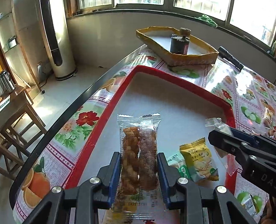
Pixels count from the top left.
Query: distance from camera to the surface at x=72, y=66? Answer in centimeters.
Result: The depth is 166.0 centimeters.
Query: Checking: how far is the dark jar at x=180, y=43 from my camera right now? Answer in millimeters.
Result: I'd estimate 338 millimeters.
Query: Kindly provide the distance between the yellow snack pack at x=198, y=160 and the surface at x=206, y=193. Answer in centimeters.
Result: The distance is about 10.1 centimeters.
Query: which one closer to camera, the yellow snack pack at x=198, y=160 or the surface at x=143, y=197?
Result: The surface at x=143, y=197 is closer to the camera.
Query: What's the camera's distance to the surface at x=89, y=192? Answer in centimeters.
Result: Looks like 6.1 centimeters.
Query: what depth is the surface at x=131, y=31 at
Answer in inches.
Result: It's roughly 48.7 inches from the lens.
